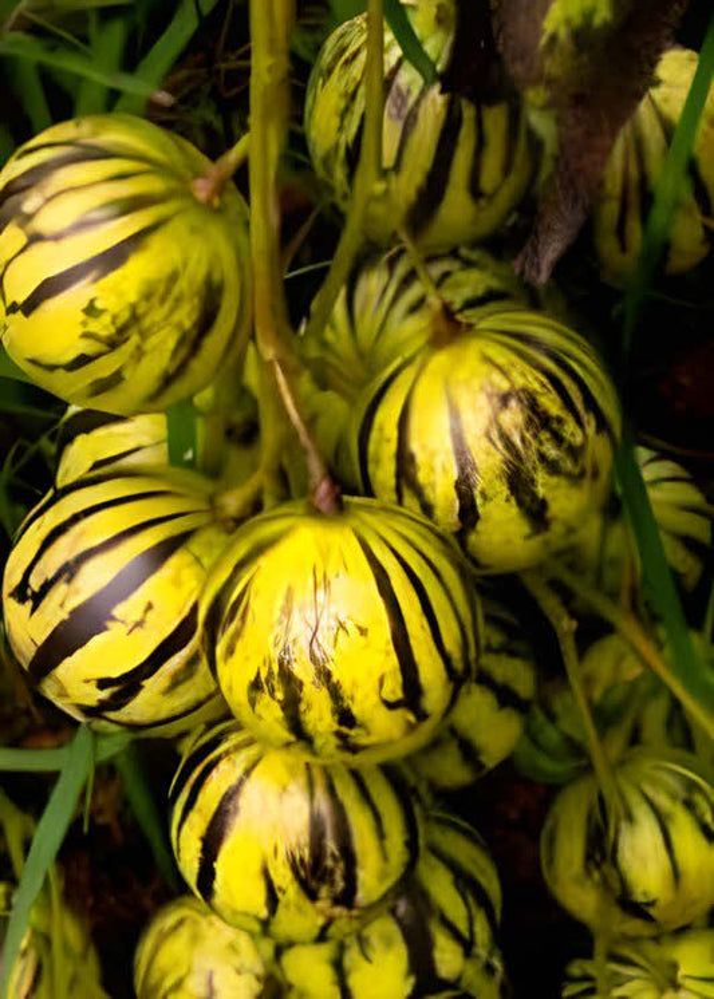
Input: How wide is the striped melon-like fruit at pixel <340, 630> where the fingers would close on it?
a: 10.5 centimetres
b: 2.2 centimetres
c: 4.8 centimetres
Output: c
Input: Determine the physical width of the green grass blade at pixel <146, 812>.
Output: 0.5 centimetres
Input: Is the fruit stem at pixel <572, 674> or the striped melon-like fruit at pixel <340, 630> the nearer one?
a: the striped melon-like fruit
b: the fruit stem
Output: a
